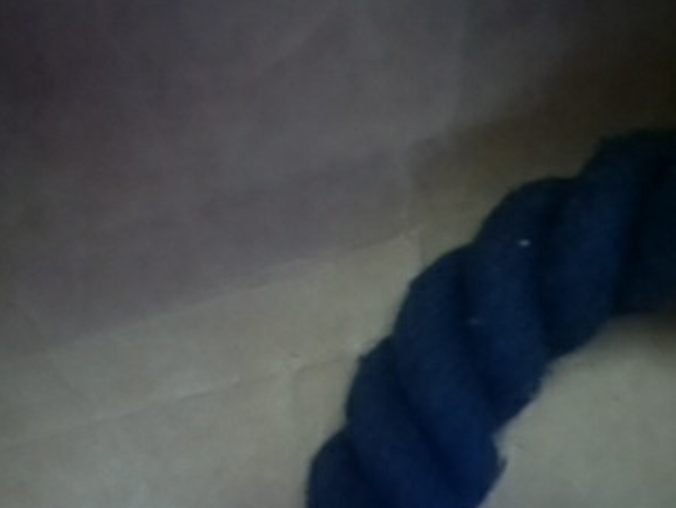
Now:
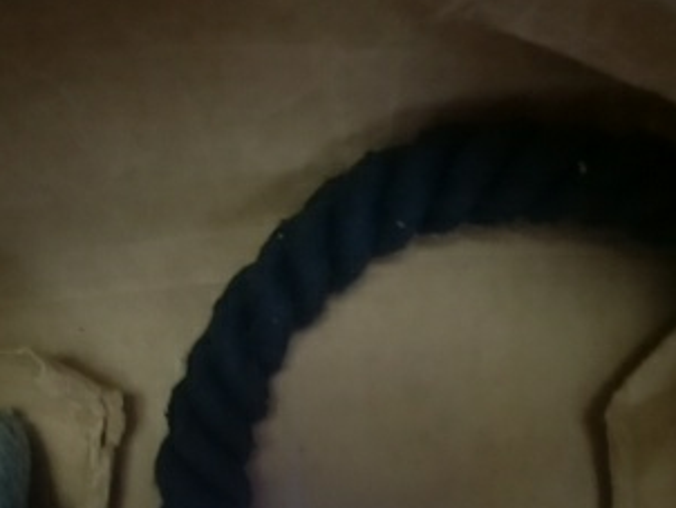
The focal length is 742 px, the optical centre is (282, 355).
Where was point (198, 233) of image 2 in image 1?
[164, 313]
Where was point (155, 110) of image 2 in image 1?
[64, 78]
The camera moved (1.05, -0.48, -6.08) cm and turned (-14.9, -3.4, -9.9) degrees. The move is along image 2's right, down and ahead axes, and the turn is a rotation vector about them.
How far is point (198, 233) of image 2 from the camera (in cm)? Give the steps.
Same point in image 1: (164, 313)
Lens distortion: small
Without the rotation = (164, 313) rotated by (14.9, 3.4, 9.9) degrees = (230, 97)
Parallax in y = 97 - 233 = -136 px
Pixels from centre = 97 - 355 = -258 px
Depth = (focal length * move down - pixels from centre * move ahead) / parallax = (742 * (-0.48) - (-258) * (-6.08)) / (-136) = (-356.16 - 1568.64) / (-136) = -1924.8 / (-136) = 14.2 cm
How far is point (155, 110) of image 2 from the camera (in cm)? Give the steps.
Same point in image 1: (64, 78)
Lens distortion: small
Without the rotation = (64, 78) rotated by (14.9, 3.4, 9.9) degrees = (157, -201)
Parallax in y = -201 - 110 = -311 px
Pixels from centre = -201 - 355 = -556 px
Depth = (focal length * move down - pixels from centre * move ahead) / parallax = (742 * (-0.48) - (-556) * (-6.08)) / (-311) = (-356.16 - 3380.48) / (-311) = -3736.64 / (-311) = 12.0 cm
